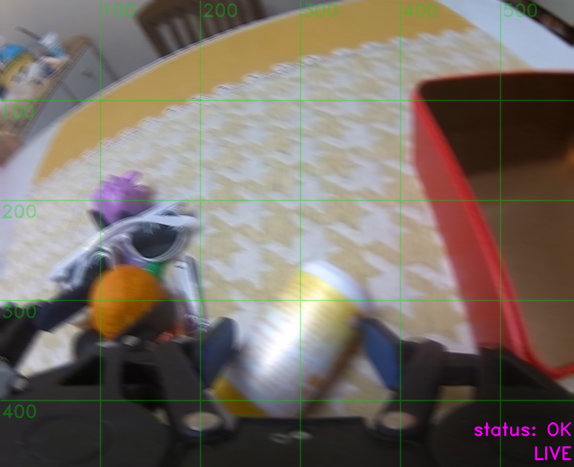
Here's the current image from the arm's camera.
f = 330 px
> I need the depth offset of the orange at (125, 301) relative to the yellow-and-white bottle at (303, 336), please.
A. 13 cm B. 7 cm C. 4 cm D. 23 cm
C
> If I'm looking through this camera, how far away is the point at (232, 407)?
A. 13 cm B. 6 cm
A
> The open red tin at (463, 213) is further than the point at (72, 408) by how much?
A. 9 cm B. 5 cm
A
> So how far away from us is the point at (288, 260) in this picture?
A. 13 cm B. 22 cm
B
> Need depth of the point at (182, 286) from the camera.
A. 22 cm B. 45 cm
A
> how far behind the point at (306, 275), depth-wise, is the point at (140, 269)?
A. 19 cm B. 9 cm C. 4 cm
C
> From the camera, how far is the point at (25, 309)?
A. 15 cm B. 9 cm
A
